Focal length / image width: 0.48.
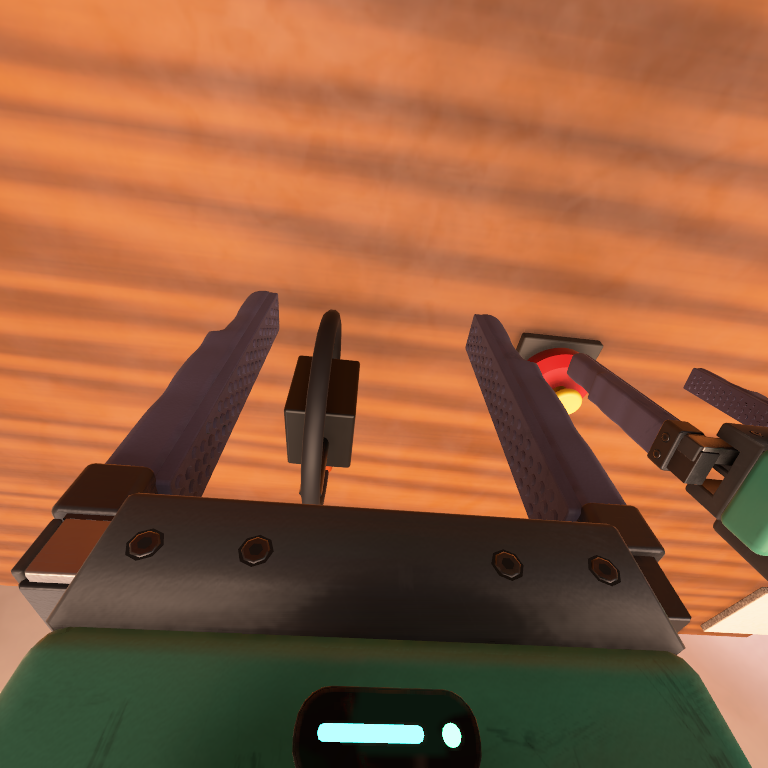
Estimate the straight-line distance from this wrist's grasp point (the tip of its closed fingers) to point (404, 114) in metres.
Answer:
0.17

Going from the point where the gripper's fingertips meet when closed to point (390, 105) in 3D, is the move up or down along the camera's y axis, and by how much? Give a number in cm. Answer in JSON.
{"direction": "up", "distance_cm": 15.0}

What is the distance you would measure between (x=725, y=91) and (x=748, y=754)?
294.2 cm

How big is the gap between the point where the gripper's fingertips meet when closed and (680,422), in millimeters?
149

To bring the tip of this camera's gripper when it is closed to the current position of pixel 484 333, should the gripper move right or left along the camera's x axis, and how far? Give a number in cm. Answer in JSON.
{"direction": "right", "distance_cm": 4.2}

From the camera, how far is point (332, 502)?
0.52 m

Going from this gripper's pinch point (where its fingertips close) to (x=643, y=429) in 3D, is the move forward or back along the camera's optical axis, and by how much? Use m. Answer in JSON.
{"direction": "forward", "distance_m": 0.031}

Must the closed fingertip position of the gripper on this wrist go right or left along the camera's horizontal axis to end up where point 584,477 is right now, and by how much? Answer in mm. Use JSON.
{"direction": "right", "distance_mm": 49}

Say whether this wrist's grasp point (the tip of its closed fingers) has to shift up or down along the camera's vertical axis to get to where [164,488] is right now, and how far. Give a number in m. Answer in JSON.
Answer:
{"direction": "down", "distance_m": 0.047}

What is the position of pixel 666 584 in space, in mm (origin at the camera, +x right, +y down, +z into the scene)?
(51, 36, 71)

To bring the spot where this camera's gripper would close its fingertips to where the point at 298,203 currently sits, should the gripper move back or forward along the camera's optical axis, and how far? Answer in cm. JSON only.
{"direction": "forward", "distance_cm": 11.8}

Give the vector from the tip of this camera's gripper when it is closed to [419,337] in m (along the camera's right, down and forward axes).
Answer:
(0.036, -0.016, 0.189)

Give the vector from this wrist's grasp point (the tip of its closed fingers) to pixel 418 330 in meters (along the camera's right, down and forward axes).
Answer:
(0.034, -0.022, 0.185)

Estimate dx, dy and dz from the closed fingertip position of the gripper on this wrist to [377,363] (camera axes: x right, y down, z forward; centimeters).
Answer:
(-0.3, 0.7, 20.8)

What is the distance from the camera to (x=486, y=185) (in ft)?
0.91

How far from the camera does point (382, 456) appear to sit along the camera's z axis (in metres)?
0.46

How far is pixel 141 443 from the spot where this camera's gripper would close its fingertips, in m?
0.10

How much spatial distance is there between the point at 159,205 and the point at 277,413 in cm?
21.4

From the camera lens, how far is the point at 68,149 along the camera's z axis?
26.3 centimetres

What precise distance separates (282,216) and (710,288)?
1.156 ft
